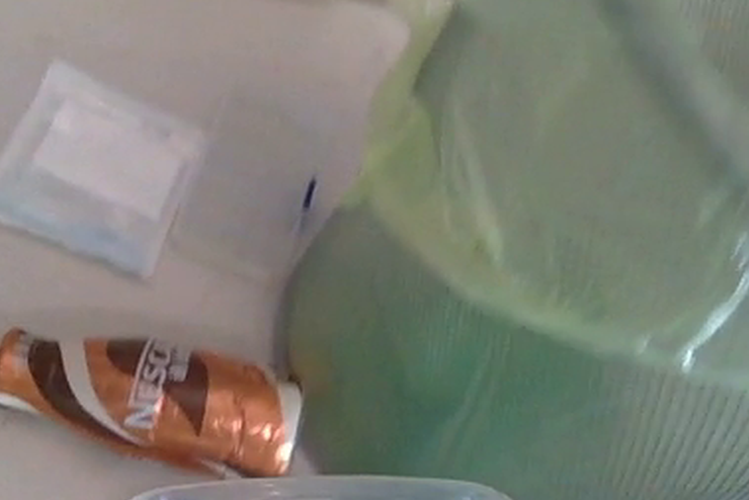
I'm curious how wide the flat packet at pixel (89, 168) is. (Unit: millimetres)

93 millimetres

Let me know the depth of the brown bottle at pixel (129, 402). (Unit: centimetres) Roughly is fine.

33 centimetres

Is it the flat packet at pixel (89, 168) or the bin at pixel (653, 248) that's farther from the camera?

the flat packet

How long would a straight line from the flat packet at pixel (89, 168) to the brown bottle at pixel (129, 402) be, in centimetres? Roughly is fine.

16 centimetres

